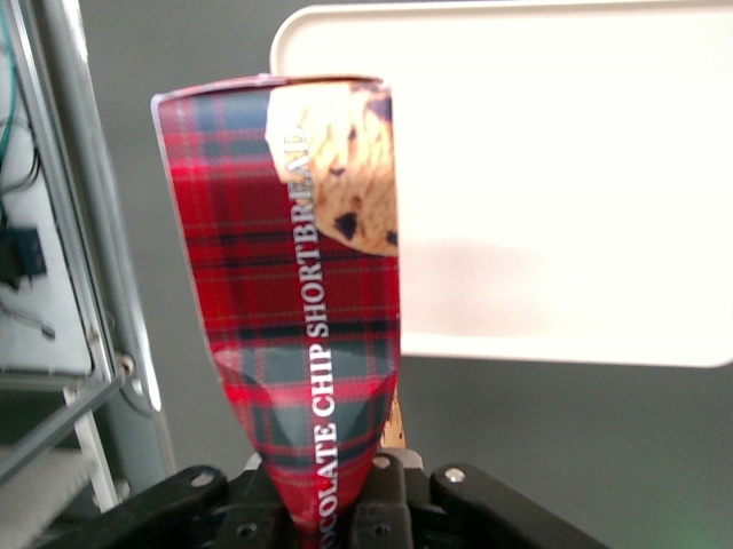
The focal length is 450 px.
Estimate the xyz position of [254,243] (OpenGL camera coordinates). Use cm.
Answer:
(-1.9, 0.6, -7.4)

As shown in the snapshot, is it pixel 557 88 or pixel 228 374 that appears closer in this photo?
pixel 228 374

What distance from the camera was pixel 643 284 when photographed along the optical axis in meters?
0.376

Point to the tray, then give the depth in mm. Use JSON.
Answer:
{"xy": [551, 172], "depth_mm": 350}

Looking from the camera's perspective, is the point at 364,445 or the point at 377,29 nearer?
the point at 364,445

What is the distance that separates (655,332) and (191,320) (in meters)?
0.428

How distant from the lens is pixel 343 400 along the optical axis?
0.080 metres

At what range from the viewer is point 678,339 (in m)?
0.382

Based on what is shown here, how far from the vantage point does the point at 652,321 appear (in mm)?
384

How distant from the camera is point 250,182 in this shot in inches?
2.81

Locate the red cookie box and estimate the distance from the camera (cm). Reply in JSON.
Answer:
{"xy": [299, 310], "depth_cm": 7.7}

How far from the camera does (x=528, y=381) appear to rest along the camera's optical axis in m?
0.410

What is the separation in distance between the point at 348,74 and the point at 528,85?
0.311 meters

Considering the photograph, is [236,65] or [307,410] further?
[236,65]

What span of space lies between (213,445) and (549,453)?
0.351 m

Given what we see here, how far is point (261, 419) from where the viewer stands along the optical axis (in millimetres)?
80

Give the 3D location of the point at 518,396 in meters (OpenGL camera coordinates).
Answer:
(0.139, -0.109, -0.416)

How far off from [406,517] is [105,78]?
0.431 metres

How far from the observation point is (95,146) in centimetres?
39.9
